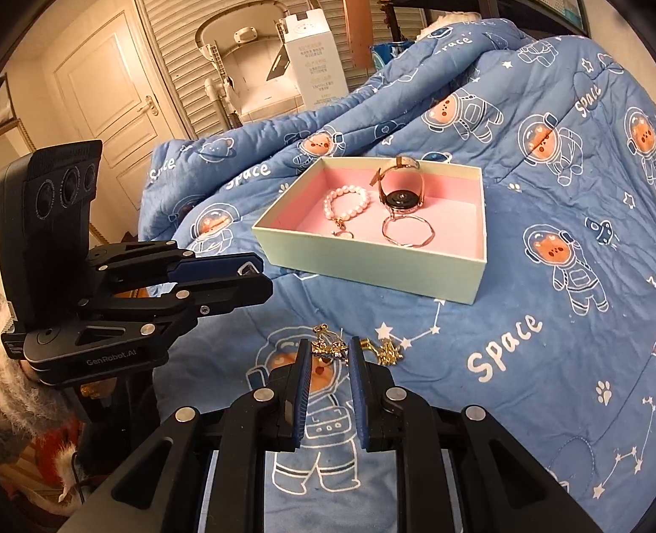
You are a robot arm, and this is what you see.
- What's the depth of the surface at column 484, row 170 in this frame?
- Roughly 29.2 centimeters from the viewpoint.
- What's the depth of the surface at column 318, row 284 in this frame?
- Roughly 23.2 centimeters from the viewpoint.
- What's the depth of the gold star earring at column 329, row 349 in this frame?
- Roughly 11.7 centimeters from the viewpoint.
